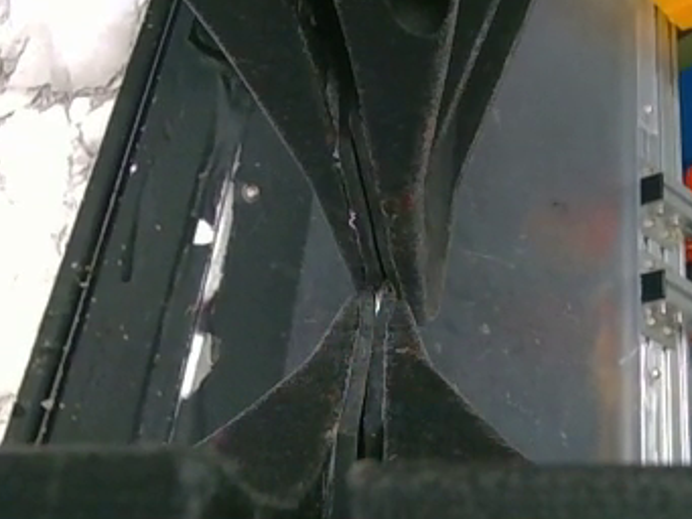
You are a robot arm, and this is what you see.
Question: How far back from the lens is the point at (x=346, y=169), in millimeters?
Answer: about 129 millimeters

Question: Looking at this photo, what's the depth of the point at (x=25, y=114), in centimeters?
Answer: about 43.3 centimeters

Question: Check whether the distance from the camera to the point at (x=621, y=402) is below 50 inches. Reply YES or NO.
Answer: YES

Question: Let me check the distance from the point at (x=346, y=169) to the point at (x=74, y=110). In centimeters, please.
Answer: about 36.1 centimeters

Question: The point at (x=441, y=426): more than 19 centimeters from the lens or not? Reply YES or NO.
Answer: NO

